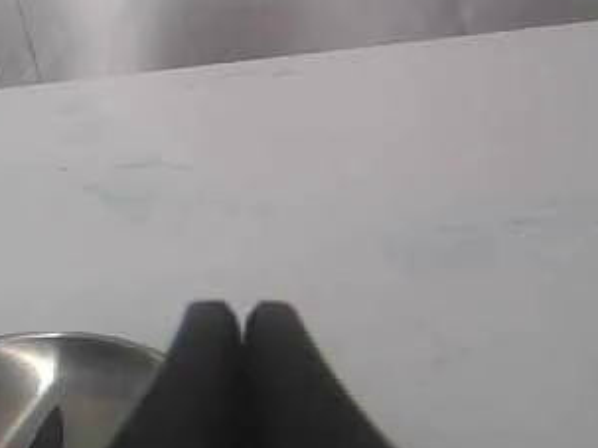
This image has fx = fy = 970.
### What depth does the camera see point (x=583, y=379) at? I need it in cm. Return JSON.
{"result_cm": 39.9}

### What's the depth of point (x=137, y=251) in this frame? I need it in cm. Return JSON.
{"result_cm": 52.8}

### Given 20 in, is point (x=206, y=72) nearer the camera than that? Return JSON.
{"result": false}

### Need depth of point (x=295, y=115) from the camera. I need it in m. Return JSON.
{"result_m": 0.647}

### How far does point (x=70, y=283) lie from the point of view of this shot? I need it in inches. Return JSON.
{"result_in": 20.1}

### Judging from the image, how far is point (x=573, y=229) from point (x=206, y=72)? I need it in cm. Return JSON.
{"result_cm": 34.7}

